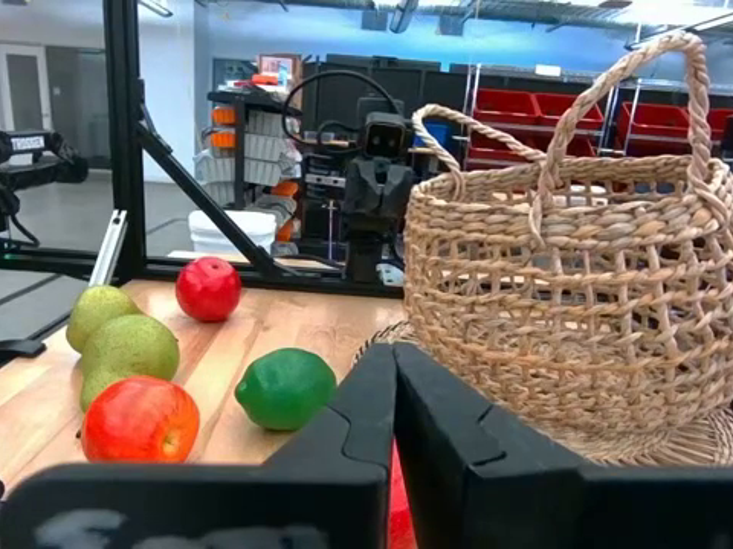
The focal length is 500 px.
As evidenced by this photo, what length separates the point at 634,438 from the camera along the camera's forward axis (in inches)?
15.47

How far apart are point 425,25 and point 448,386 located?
5385mm

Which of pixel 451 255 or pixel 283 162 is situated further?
pixel 283 162

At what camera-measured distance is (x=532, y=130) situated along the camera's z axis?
13.356 ft

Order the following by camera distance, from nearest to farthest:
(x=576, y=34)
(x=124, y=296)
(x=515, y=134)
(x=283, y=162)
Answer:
(x=124, y=296) < (x=283, y=162) < (x=515, y=134) < (x=576, y=34)

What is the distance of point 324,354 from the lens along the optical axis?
549mm

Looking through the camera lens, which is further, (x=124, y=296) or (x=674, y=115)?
(x=674, y=115)

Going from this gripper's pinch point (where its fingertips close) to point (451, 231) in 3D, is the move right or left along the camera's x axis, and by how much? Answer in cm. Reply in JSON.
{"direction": "right", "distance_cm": 6.3}

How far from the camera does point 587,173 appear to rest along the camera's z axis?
21.49 inches

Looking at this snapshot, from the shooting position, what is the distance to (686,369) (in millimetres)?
368

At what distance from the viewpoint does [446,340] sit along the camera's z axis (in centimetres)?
41.8

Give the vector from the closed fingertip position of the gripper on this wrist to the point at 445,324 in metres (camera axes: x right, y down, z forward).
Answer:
(0.061, 0.023, 0.310)

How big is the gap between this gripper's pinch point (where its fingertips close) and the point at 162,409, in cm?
26.2

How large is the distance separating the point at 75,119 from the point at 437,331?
5.69m

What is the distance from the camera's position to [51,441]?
1.177 feet

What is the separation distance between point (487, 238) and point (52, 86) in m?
5.83

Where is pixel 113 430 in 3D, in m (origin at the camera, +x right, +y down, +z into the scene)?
(-0.160, 0.099, 0.300)

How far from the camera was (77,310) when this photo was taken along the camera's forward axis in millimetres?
463

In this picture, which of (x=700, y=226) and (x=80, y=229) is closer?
(x=700, y=226)

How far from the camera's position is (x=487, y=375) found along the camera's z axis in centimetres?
39.4

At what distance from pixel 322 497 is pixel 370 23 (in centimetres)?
539.6

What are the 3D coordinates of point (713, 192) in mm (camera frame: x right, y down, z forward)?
(250, -59, 366)

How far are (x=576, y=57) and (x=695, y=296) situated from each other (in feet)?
17.61

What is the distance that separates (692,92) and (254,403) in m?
0.38

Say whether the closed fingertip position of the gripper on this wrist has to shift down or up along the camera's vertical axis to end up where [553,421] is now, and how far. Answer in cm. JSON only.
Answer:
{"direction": "down", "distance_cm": 9.4}

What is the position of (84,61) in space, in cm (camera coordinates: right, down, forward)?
(-285.2, -215.0, 479.3)

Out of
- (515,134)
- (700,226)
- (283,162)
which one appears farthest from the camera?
(515,134)
